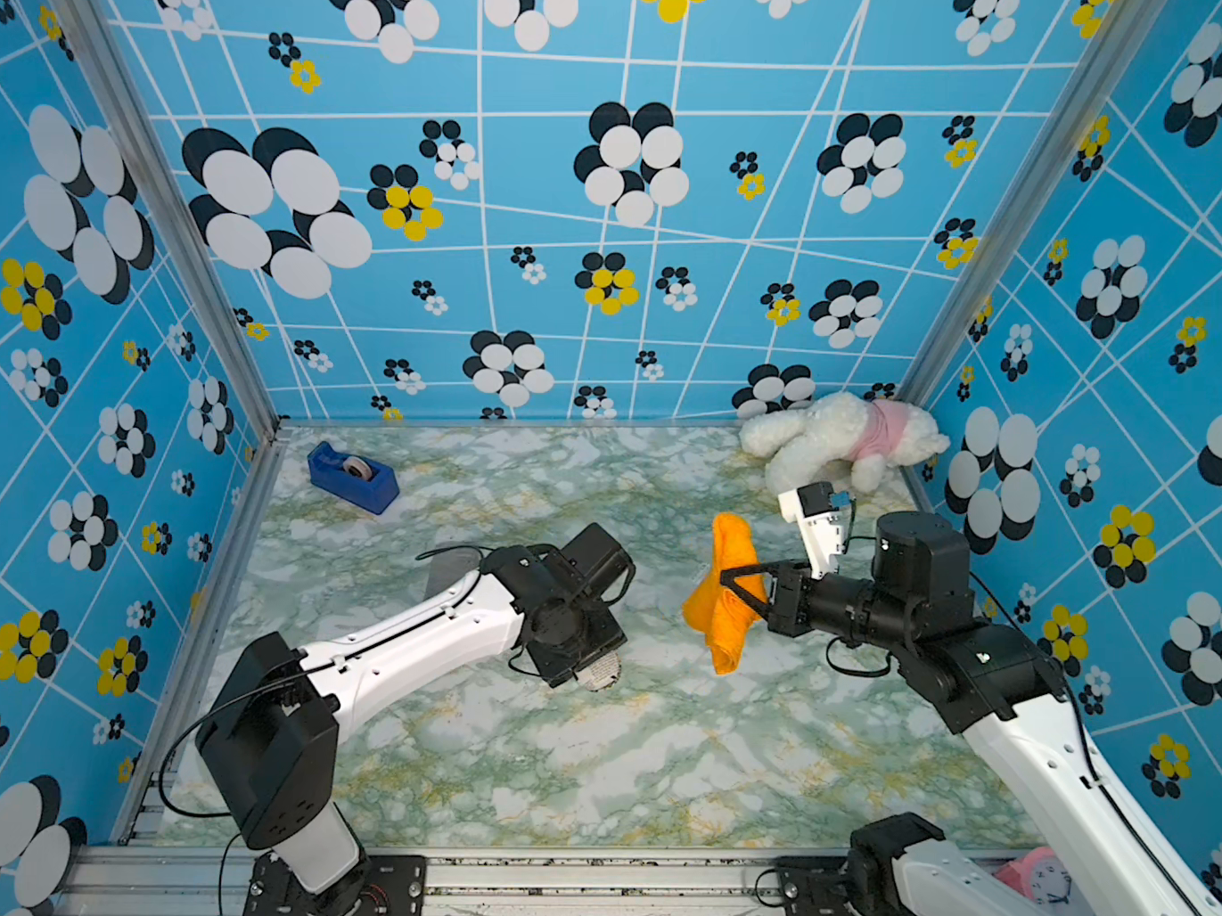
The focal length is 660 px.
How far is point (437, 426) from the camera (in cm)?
121.8
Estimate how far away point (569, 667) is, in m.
0.719
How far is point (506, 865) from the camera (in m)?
0.785
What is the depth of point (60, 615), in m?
0.749
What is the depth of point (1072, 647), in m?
0.861
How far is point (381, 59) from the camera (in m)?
0.811
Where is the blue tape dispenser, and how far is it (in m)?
(372, 486), 1.072 m
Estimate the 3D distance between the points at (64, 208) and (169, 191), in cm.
16.9
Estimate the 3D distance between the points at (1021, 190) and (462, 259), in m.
0.791
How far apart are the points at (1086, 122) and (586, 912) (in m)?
1.128
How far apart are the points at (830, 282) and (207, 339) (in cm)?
100.7
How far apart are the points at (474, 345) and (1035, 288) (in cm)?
83.8
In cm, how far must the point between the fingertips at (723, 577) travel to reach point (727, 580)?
1.2
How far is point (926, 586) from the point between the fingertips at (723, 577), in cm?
21.3
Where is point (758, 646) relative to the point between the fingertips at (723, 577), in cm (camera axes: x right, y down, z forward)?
11.6, 13.4, 23.8
